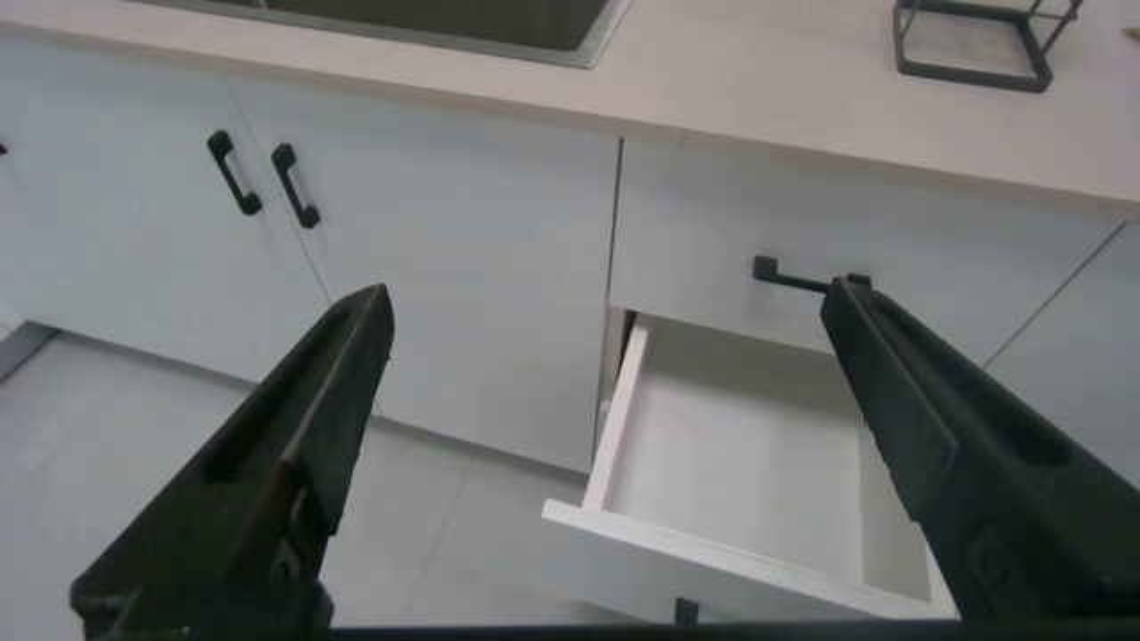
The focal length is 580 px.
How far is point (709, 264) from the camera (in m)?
0.536
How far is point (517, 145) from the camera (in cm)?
48.8
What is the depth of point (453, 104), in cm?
45.8
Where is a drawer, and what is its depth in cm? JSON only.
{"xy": [971, 259], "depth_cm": 45.5}
